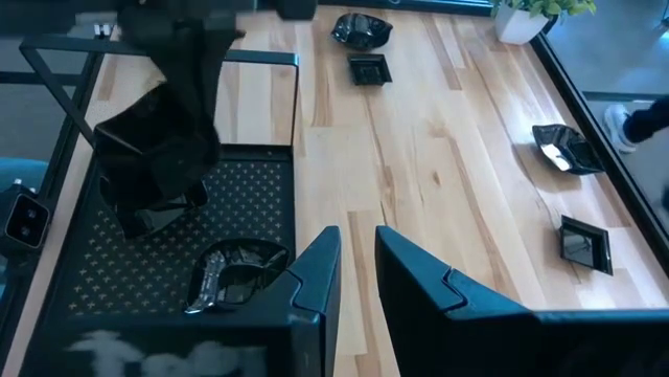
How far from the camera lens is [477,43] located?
0.62 m

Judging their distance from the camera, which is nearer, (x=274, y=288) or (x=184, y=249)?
(x=274, y=288)

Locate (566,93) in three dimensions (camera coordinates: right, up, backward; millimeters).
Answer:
(396, 159, -574)

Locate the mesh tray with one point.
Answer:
[63, 283]

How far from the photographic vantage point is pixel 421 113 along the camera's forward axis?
0.51m

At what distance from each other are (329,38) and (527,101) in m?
0.35

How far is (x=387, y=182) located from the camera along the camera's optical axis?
44.1 centimetres

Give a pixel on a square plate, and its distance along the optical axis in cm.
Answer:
(583, 243), 43.2 cm

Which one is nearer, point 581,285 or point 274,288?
point 274,288

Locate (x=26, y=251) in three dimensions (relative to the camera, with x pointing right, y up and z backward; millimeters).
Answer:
(-298, -63, -326)

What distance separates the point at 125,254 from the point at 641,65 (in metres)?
3.00

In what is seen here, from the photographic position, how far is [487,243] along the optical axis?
418 millimetres

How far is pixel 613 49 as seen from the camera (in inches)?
87.82

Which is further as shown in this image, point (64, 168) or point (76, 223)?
point (64, 168)

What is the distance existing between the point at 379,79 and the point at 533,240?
1.023 feet

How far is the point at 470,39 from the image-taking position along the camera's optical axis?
62.6 centimetres

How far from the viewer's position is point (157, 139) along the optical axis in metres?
0.26

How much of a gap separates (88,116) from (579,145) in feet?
2.20

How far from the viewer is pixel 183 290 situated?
339mm
